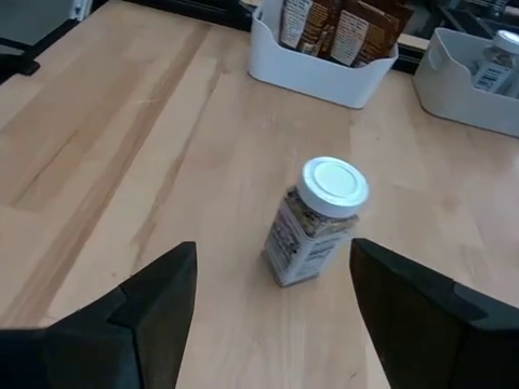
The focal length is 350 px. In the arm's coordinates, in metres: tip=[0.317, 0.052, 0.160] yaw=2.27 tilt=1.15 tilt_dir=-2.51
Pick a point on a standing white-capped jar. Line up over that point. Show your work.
Standing white-capped jar: at (315, 220)
Spot straight below the gripper: below the image
Error right in the image ≈ 0.054 m
Error up in the image ≈ 0.088 m
Image right, in the arm's axes = (cos(yaw), sin(yaw)) = (cos(2.27), sin(2.27)) = (-0.644, 0.765)
Image up, in the arm's axes = (-sin(yaw), cos(yaw)) = (-0.765, -0.644)
Move = error right × image right + error up × image up = 0.054 × (-0.644, 0.765) + 0.088 × (-0.765, -0.644) = (-0.102, -0.015) m
Goal = tip + move = (0.317, 0.052) + (-0.102, -0.015) = (0.215, 0.037) m
Length of the move = √((-0.102)² + (-0.015)²) = 0.103 m
Already lined up (within 0.02 m)? 0.103 ≥ 0.02, so no
